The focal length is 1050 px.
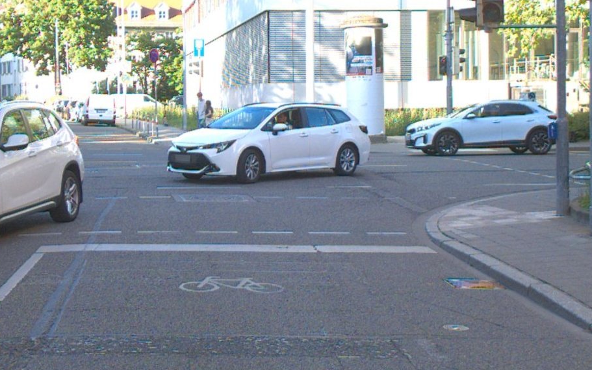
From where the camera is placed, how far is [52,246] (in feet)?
36.9

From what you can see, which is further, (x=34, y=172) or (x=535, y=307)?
(x=34, y=172)

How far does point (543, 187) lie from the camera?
18741mm

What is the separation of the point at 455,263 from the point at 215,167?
9223 mm

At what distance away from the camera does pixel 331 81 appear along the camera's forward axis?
4729 cm

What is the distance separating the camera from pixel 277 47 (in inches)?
1846

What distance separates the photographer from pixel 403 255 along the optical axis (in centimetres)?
1117

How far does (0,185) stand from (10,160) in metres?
0.42

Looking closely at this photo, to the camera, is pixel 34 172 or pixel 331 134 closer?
pixel 34 172

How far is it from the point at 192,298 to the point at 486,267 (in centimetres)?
347

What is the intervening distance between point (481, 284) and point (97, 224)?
559cm

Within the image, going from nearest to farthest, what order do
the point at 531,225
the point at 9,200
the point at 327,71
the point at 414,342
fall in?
the point at 414,342
the point at 9,200
the point at 531,225
the point at 327,71

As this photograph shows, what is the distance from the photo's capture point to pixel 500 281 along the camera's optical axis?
384 inches

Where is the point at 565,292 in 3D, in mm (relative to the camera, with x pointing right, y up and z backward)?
(2180, -818, -8714)

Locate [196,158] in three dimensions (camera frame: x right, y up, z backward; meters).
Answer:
(-1.86, 0.47, -19.53)

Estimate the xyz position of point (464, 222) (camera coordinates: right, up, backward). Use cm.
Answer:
(215, -46, -1369)

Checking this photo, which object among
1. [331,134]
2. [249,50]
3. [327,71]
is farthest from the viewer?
[249,50]

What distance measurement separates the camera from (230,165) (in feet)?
63.2

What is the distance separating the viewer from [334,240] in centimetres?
1221

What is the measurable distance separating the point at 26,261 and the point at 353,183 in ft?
32.3

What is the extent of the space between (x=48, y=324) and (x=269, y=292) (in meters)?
2.04

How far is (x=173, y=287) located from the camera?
8.83m

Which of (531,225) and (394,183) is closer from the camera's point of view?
(531,225)
